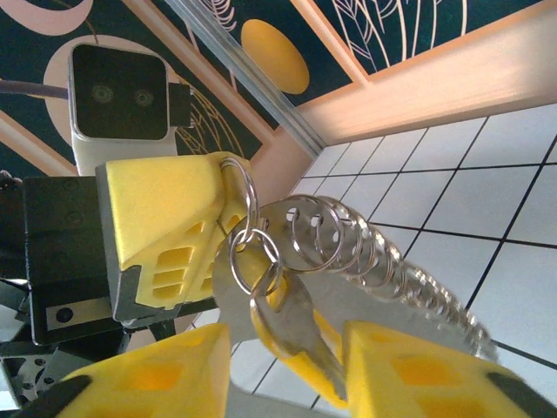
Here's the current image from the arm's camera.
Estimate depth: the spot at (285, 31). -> 62.7 cm
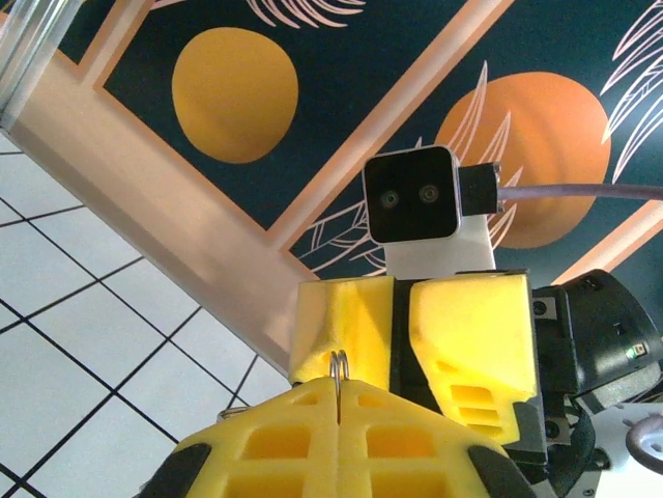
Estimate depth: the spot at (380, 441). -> 7.2 cm
